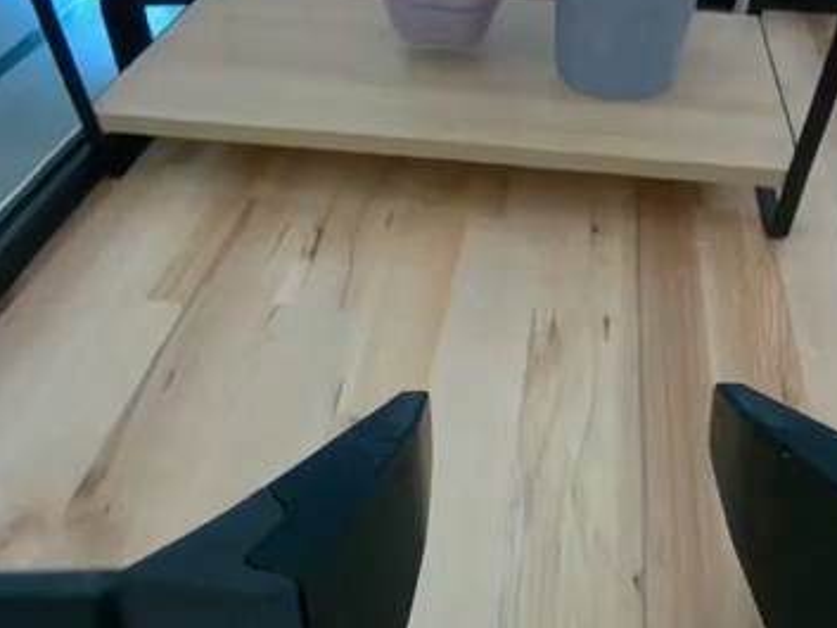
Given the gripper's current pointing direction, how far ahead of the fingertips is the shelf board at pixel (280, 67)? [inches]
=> 15.7 in
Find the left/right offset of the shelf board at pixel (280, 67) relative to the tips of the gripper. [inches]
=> left by 5.7 in
